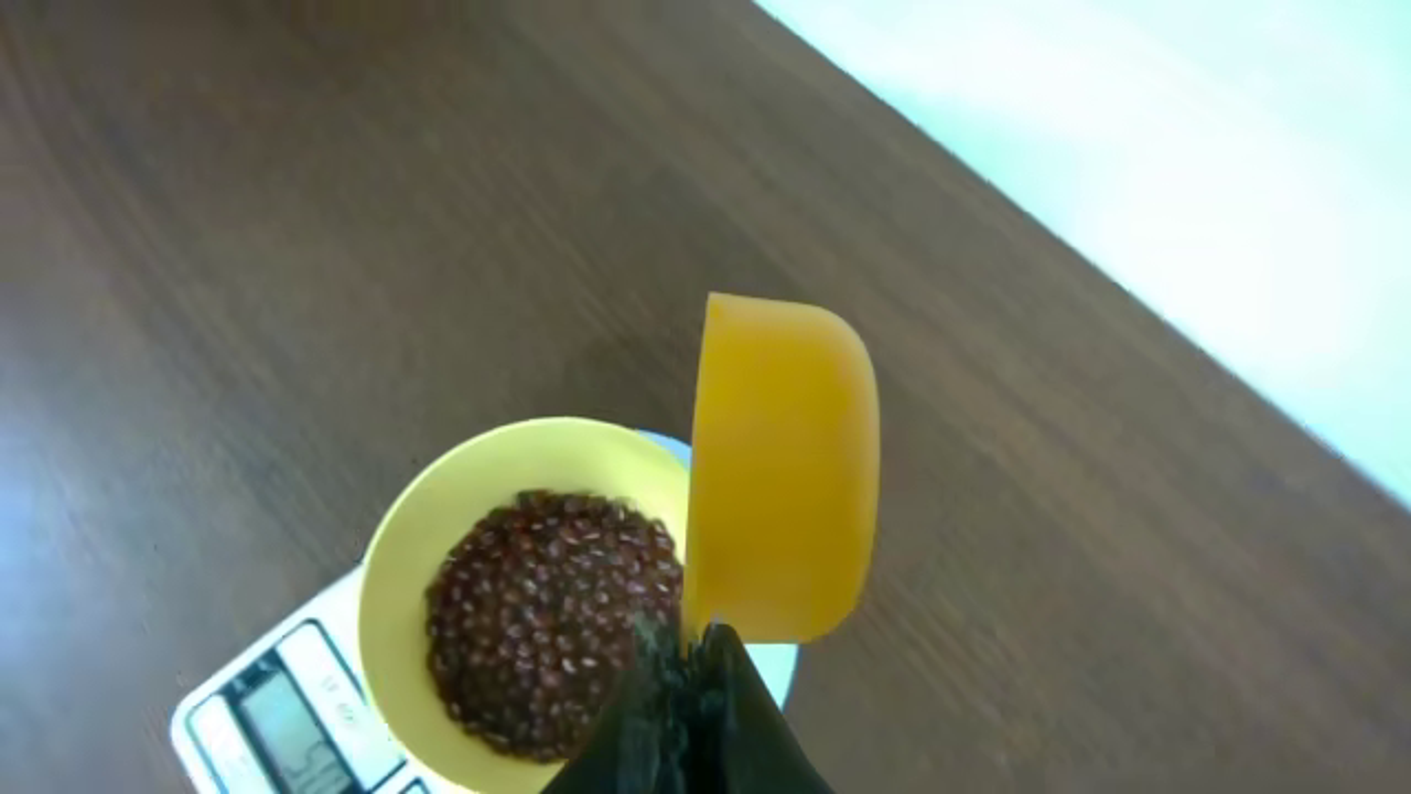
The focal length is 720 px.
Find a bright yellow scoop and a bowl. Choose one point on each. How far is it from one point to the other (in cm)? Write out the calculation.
Bright yellow scoop: at (781, 519), depth ≈ 10.6 cm
Bowl: at (565, 453), depth ≈ 26.1 cm
Gap across the image ≈ 6.1 cm
Depth gap = 26.1 − 10.6 = 15.5 cm
Total distance = √(gap across the image² + depth gap²) = √(6.1² + 15.5²) = 16.7 cm
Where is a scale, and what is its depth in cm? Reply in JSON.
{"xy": [276, 726], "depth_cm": 25.7}
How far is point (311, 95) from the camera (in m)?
0.430
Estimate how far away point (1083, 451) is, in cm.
35.8
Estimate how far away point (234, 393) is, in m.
0.336
